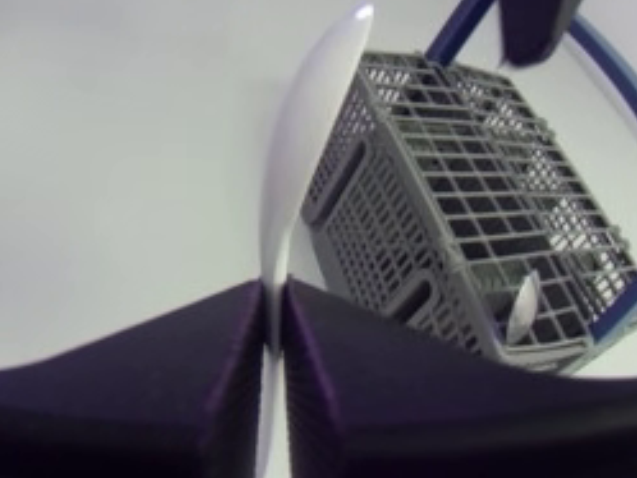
**Question:** How far away does the basket near (495, 195) sit from the point where this was shot? (in m) Reply in plain English.
**Answer:** The camera is 0.310 m from the basket near (495, 195).

**Question:** How do the spot at pixel (533, 267) and the white utensil near (310, 129) compare, which is closer to the camera? Reply in plain English.
**Answer:** I'd say the white utensil near (310, 129).

**Question:** Estimate how far the spot at pixel (246, 29) lies from the basket near (495, 195) in the physical scene. (in m) Reply in plain English.
**Answer:** I'd say 0.346 m.

**Question:** Where along the depth axis is the spot at pixel (185, 282), counting from the camera? (in m) Reply in plain English.
**Answer:** 0.347 m.

**Question:** Give me the range from the camera to the spot at pixel (246, 29). (in m) Reply in plain English.
**Answer:** Roughly 0.549 m.

**Question:** Not the pixel distance, the real one: how far is the white utensil near (310, 129) from the spot at pixel (553, 65)? (in m) Reply in plain English.
**Answer:** 0.831 m

